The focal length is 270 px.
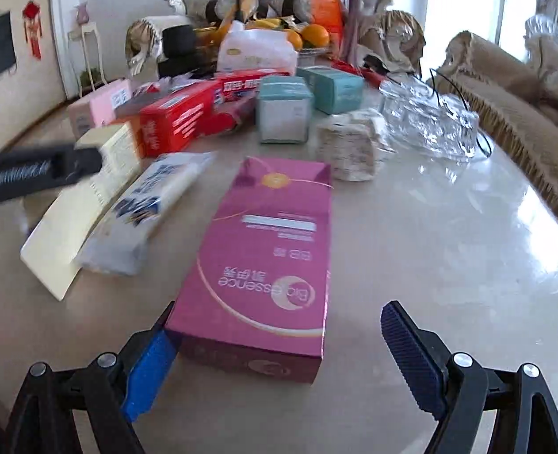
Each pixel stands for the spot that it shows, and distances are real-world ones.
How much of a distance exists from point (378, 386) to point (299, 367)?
40 millimetres

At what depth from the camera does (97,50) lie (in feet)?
7.241

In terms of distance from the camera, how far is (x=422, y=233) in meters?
0.160

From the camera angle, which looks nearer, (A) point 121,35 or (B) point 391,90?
(B) point 391,90

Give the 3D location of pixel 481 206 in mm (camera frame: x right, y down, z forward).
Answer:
(171, -18, 183)

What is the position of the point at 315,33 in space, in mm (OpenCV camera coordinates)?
(81, -442, 501)

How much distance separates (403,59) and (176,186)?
1410 mm

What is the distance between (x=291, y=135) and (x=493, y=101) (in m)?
0.954

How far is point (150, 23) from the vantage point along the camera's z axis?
3.558ft

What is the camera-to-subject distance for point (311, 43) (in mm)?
514

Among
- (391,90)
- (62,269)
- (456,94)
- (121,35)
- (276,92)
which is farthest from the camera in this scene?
(121,35)

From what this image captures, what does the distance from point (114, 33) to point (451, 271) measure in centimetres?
366.0

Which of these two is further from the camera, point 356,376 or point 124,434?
point 356,376

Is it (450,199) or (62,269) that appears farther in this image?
(450,199)

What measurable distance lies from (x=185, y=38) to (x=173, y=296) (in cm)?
58.8

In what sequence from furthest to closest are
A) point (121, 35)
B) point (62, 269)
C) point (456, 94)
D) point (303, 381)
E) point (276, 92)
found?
point (121, 35) → point (456, 94) → point (276, 92) → point (62, 269) → point (303, 381)

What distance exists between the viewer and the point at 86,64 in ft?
7.408

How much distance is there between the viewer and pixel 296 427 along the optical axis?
0.277 ft

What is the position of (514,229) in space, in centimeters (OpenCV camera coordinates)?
(19.6, 0.1, 16.3)

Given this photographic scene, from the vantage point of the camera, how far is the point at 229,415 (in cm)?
8.8

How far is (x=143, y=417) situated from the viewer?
8.2cm

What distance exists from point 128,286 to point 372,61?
1.980 feet

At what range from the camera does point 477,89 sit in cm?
76.6
